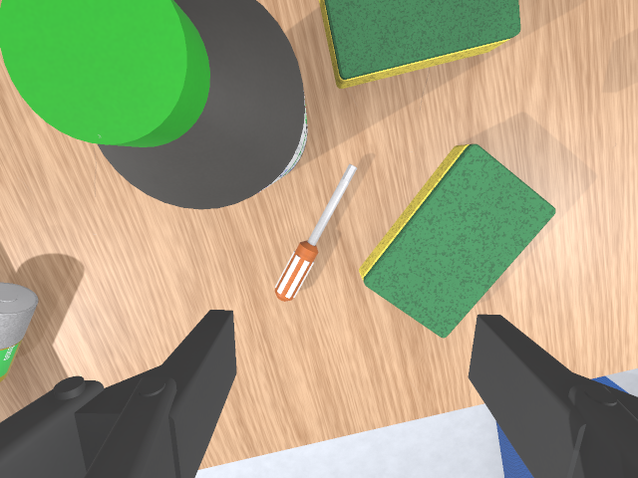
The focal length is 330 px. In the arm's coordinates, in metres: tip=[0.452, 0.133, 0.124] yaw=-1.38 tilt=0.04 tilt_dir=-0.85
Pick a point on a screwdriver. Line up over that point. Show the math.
Screwdriver: pixel (308, 247)
Going straight down, the gripper lands at: (329, 242)
Gap right in the picture ≈ -0.015 m
Gap up in the picture ≈ -0.001 m
Picture right, in the arm's axes = (cos(yaw), sin(yaw)) = (cos(-1.38), sin(-1.38)) = (0.190, -0.982)
Picture up, in the arm's axes = (-sin(yaw), cos(yaw)) = (0.982, 0.190)
Move = gap right × picture right + gap up × picture up = -0.015 × (0.190, -0.982) + (-0.001) × (0.982, 0.190) = (-0.004, 0.015) m
Goal = tip + move = (0.452, 0.133) + (-0.004, 0.015) = (0.448, 0.148) m
Distance to move = √((-0.004)² + 0.015²) = 0.016 m
Already lined up (within 0.02 m)? 0.016 < 0.02, so yes
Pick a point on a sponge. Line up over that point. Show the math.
Sponge: pixel (455, 239)
Going straight down, the gripper lands at: (329, 242)
Gap right in the picture ≈ 0.073 m
Gap up in the picture ≈ 0.008 m
Picture right, in the arm's axes = (cos(yaw), sin(yaw)) = (cos(-1.38), sin(-1.38)) = (0.190, -0.982)
Picture up, in the arm's axes = (-sin(yaw), cos(yaw)) = (0.982, 0.190)
Move = gap right × picture right + gap up × picture up = 0.073 × (0.190, -0.982) + 0.008 × (0.982, 0.190) = (0.022, -0.070) m
Goal = tip + move = (0.452, 0.133) + (0.022, -0.070) = (0.474, 0.063) m
Distance to move = √(0.022² + (-0.070)²) = 0.073 m
Already lined up (within 0.02 m)? 0.073 ≥ 0.02, so no
